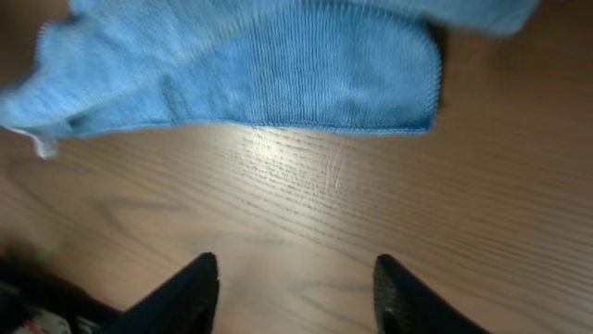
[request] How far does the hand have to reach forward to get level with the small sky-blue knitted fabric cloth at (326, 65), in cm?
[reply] about 9.4cm
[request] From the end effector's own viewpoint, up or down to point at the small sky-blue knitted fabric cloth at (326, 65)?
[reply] up
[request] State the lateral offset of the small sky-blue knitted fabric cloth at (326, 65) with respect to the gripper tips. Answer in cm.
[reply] right 1.7cm
